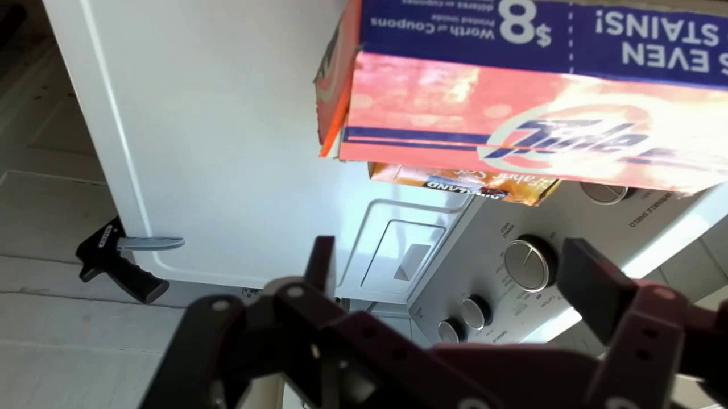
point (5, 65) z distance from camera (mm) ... 1284
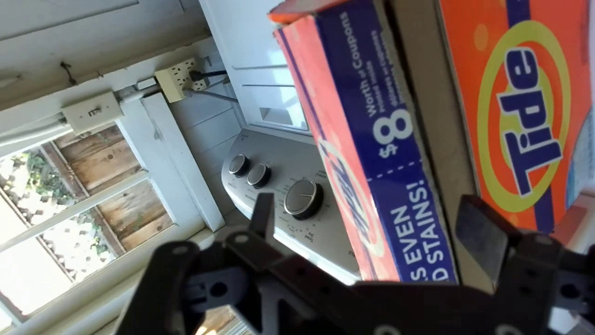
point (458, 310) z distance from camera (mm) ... 86
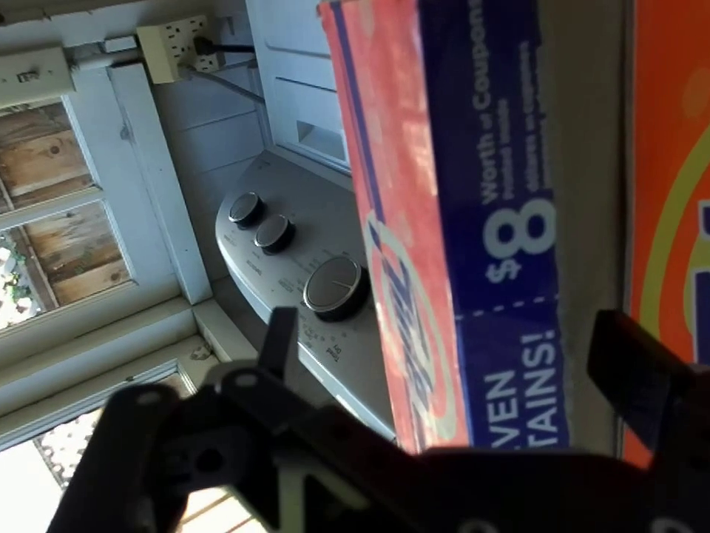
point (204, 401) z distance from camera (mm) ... 114
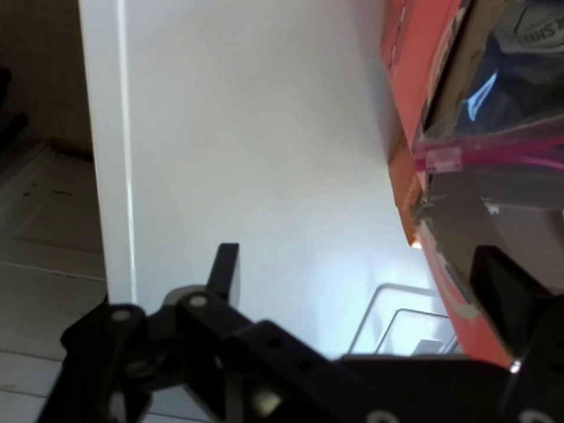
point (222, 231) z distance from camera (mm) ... 529
